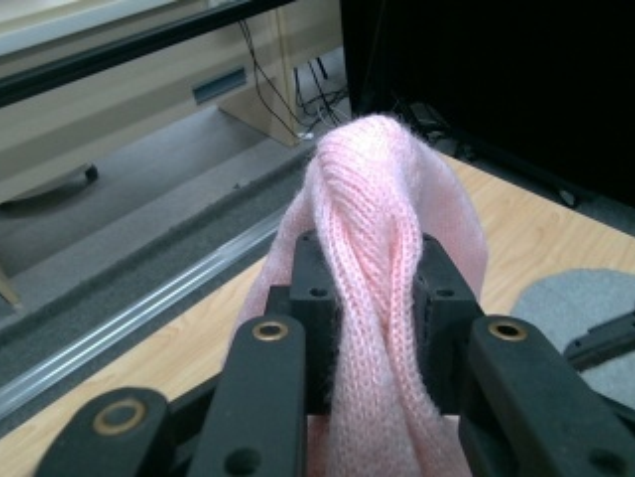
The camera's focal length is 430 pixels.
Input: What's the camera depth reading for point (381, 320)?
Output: 0.09 metres
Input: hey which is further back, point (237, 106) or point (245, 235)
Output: Point (237, 106)
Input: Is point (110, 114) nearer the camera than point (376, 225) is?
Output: No
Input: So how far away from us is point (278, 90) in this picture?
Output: 1.67 metres
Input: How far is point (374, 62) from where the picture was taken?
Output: 1.42 metres
